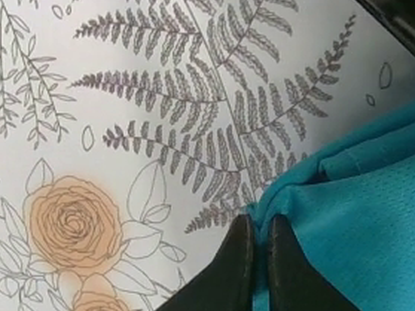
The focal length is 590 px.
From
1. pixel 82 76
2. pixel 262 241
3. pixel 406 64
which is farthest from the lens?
pixel 82 76

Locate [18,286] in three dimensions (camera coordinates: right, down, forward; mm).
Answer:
(-75, 53, 244)

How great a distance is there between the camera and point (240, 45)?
0.20m

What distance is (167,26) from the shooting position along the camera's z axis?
0.666ft

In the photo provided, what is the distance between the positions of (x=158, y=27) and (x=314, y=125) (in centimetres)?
6.3

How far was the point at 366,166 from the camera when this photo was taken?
140mm

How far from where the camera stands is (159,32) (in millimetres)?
204

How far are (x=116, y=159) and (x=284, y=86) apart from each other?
68 mm

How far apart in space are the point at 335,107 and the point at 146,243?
0.09m

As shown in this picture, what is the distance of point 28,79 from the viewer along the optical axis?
0.22 meters

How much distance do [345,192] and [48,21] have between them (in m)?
0.13

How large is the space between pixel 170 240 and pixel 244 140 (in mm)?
49

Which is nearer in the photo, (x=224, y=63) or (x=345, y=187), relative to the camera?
(x=345, y=187)

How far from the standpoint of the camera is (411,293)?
147mm

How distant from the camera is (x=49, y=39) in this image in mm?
216

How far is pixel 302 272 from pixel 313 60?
0.348 ft

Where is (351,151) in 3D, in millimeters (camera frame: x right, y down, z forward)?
(36, -1, 143)

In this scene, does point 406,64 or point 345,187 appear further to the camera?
point 406,64

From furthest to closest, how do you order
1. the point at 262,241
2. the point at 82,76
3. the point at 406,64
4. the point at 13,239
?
the point at 13,239, the point at 82,76, the point at 406,64, the point at 262,241

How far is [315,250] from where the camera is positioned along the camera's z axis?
0.14m

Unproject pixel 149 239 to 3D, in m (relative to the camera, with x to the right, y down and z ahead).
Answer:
(-0.021, 0.031, 0.224)

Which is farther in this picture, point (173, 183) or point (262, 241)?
point (173, 183)

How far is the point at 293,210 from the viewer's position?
0.14 meters
